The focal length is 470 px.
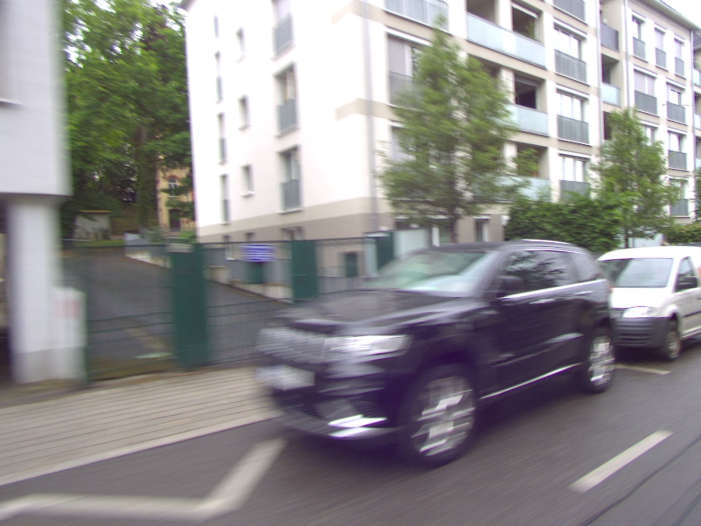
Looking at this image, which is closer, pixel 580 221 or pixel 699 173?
pixel 580 221

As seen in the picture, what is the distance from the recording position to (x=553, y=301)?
467cm

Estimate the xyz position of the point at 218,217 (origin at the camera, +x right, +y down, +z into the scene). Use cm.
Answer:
(-640, -213, 2325)

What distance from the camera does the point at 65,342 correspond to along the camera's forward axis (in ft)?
25.8

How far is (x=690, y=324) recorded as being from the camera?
291 inches

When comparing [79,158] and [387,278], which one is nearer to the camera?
[387,278]

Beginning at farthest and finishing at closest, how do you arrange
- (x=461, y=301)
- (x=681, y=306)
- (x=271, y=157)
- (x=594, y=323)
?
(x=271, y=157) > (x=681, y=306) > (x=594, y=323) > (x=461, y=301)

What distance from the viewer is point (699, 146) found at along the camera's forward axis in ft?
99.9

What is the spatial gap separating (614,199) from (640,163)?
2827 millimetres

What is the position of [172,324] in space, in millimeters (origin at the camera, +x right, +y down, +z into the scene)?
(-2365, 788, 6422)

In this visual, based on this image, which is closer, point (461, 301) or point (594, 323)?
point (461, 301)

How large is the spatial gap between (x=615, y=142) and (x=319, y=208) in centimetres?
1035

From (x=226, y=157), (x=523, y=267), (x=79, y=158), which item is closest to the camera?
(x=523, y=267)

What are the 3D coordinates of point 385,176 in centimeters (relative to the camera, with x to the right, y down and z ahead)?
(80, -190, 1062)

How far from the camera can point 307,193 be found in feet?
53.2

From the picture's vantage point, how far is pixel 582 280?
209 inches

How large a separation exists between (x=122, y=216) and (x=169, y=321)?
73.3 meters

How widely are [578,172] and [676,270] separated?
15.4 m

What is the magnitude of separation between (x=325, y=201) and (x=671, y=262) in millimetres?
9908

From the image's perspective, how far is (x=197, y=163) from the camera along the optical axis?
83.0ft

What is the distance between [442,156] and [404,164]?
4.19 feet

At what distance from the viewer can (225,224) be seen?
22.6 meters

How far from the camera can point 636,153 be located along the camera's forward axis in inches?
610
